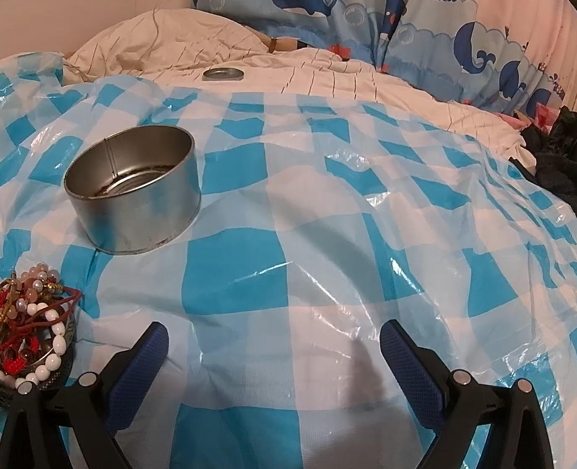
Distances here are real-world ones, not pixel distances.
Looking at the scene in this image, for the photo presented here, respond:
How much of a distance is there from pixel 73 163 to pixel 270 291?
169mm

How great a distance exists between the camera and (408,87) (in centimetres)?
72.0

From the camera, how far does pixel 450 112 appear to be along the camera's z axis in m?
0.588

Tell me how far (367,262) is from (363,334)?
3.9cm

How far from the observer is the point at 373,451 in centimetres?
8.6

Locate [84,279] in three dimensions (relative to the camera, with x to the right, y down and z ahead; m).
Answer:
(-0.134, 0.028, 0.130)

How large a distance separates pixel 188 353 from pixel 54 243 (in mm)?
149

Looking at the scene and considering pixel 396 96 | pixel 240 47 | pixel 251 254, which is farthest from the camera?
pixel 240 47

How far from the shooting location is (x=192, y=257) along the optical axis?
0.144 m

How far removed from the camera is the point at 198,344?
0.117m

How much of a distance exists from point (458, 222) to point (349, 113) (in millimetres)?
244

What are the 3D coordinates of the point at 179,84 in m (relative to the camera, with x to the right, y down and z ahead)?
(-0.240, -0.347, 0.482)

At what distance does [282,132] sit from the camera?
0.883 ft

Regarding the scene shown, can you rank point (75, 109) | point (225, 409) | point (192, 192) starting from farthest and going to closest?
point (75, 109) > point (192, 192) > point (225, 409)

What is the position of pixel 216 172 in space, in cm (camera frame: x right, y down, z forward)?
(-6.0, -5.3, 21.0)

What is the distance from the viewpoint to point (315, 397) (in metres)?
0.103

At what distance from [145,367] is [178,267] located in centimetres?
7.0

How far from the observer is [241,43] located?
2.365 ft

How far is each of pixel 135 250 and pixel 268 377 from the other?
4.48 inches

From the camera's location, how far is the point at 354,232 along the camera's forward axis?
14.6 cm

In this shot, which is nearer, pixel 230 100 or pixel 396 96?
pixel 230 100

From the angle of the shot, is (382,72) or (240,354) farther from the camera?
(382,72)

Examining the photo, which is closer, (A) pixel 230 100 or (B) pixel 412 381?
(B) pixel 412 381
